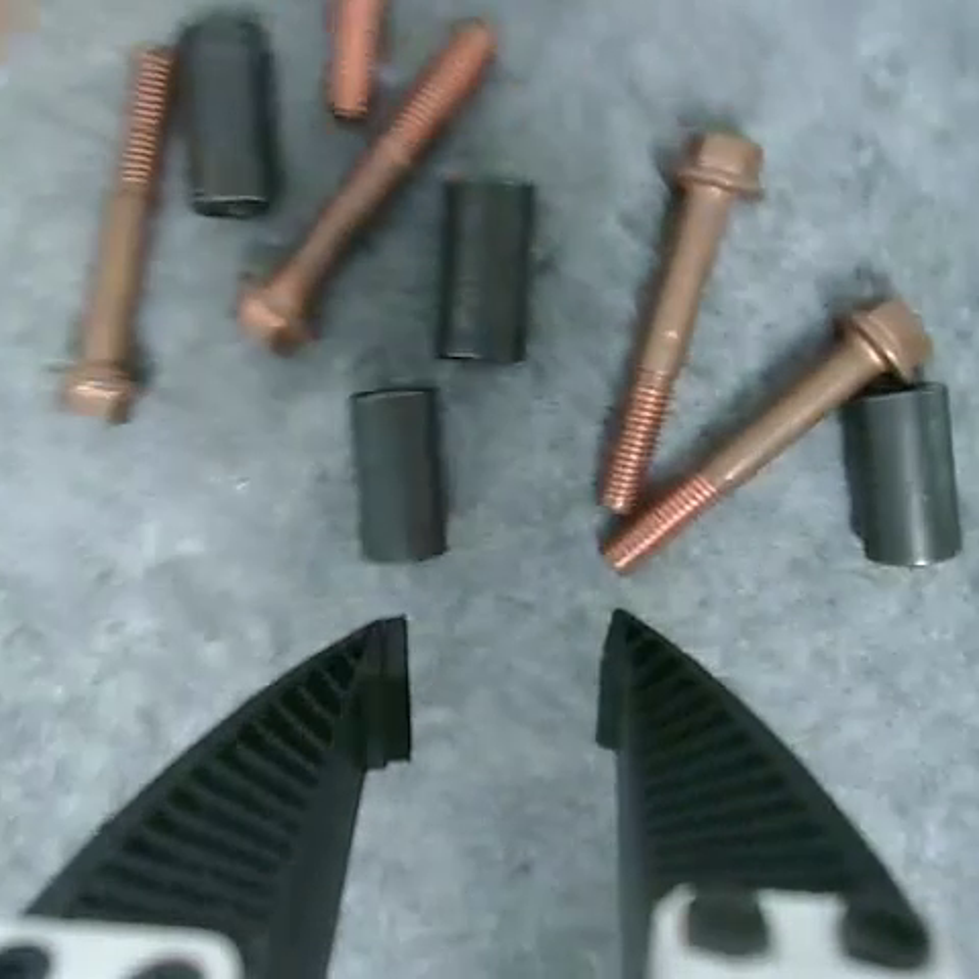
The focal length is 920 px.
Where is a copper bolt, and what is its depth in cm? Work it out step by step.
Position in the image: (720, 172)
Endpoints: (610, 451), (736, 136)
Apparent size = √((736 − 610)² + (451 − 136)²) = 339 px
True size ≈ 6.4 cm
Distance from the camera = focal length × true size / apparent size = 920 × 6.4 / 339 = 17.4 cm
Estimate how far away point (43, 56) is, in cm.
19.3
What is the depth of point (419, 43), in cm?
18.7
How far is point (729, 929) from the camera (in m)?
0.07
